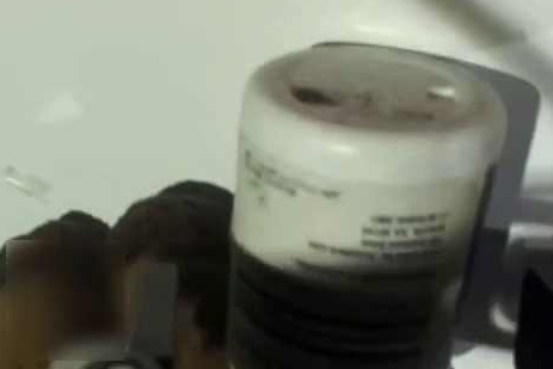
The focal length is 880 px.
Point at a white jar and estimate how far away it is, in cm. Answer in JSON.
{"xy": [355, 211], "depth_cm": 14.0}
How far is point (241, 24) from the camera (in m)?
0.185
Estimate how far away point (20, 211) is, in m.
0.236
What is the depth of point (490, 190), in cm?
17.9
